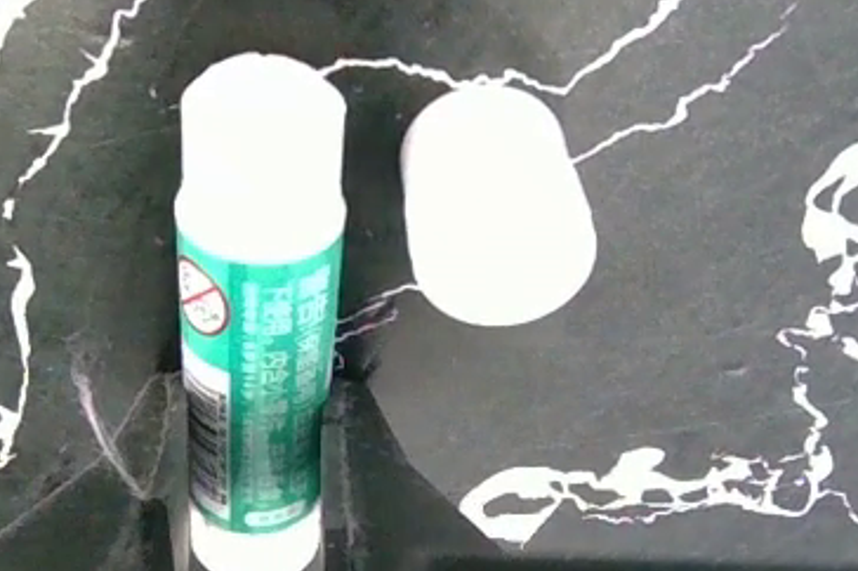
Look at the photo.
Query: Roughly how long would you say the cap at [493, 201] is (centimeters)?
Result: 2.9 centimeters.
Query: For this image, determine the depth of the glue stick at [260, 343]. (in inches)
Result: 4.7 inches.
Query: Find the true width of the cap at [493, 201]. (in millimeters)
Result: 20 millimeters.
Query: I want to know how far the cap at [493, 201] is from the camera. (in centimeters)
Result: 11.0 centimeters.
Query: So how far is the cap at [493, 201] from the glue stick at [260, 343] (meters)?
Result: 0.032 meters.
